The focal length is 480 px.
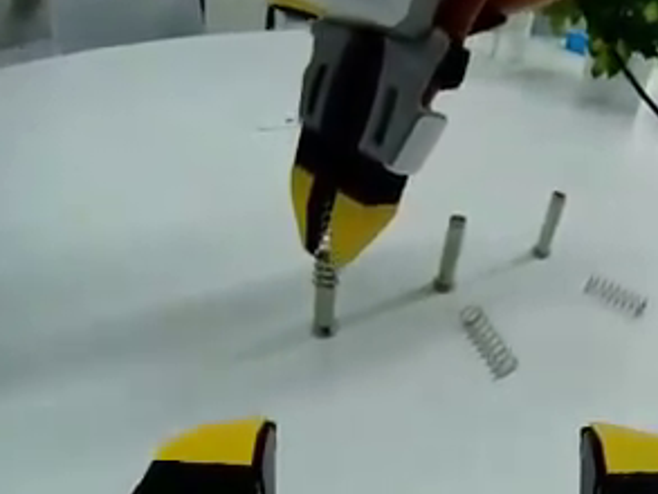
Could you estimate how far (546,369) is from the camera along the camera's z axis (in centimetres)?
27.1

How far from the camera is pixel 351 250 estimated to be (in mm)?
244

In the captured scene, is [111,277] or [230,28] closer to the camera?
[111,277]

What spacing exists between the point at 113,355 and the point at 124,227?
5.60 inches

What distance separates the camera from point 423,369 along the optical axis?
0.276 m

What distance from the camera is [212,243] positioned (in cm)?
37.3

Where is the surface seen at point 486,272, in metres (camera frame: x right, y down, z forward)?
(0.121, 0.021, 0.353)

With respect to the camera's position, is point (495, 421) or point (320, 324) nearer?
point (495, 421)

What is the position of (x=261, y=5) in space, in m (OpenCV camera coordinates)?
(-0.495, -1.508, 2.744)

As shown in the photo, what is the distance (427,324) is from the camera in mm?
307

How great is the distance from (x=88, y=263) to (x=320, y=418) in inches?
8.71

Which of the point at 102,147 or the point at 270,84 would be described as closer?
the point at 102,147

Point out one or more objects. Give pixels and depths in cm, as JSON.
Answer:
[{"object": "potted plant", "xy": [641, 14], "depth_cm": 63.3}]

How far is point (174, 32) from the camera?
123.4 centimetres

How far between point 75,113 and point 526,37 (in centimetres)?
95.0

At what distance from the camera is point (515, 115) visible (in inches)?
26.49

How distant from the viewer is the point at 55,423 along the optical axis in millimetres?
227

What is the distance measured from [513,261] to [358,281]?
0.430 feet
